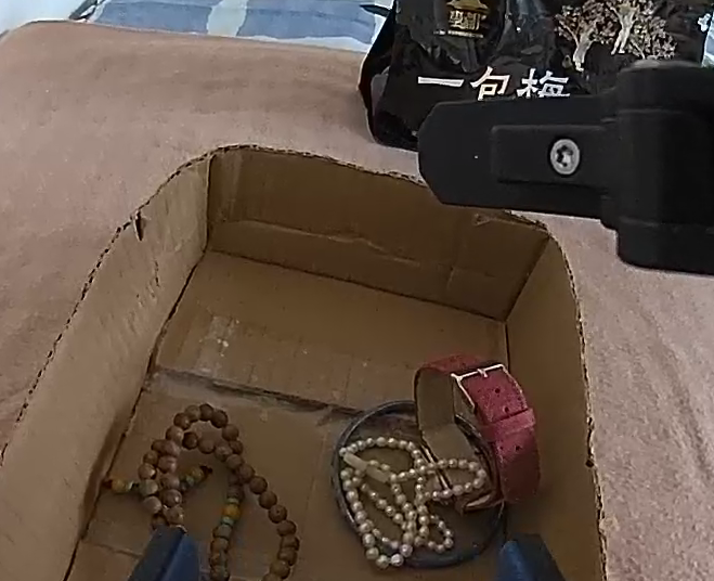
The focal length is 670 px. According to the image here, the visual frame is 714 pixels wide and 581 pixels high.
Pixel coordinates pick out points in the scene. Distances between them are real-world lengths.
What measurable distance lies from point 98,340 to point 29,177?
18.6cm

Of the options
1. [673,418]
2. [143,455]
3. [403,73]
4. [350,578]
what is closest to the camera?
[350,578]

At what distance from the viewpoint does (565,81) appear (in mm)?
429

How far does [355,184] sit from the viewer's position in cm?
29.8

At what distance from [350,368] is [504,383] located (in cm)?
8.4

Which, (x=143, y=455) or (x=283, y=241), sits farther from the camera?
(x=283, y=241)

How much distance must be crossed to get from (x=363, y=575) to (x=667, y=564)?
13.4cm

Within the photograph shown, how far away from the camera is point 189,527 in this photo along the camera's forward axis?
222 mm

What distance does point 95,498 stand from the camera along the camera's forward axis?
22.2 centimetres

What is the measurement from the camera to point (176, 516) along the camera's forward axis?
209mm

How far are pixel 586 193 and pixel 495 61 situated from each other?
34.8 centimetres

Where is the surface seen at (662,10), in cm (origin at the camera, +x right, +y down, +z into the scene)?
(21.0, -20.0, 40.2)

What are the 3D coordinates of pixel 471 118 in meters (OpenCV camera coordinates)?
(0.019, -0.029, 0.110)

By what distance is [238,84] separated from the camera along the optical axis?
0.46 meters

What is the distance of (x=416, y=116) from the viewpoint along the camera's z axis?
1.400 ft

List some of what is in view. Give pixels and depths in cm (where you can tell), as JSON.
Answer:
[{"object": "red-strapped watch", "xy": [488, 418], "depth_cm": 21.3}, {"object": "black snack bag", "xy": [515, 39], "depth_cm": 40.5}, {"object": "white pearl necklace", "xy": [403, 500]}, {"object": "open cardboard box", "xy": [558, 386], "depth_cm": 24.6}, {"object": "dark bangle", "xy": [353, 430]}]

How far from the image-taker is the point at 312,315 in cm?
30.5

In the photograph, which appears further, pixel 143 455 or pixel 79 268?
pixel 79 268
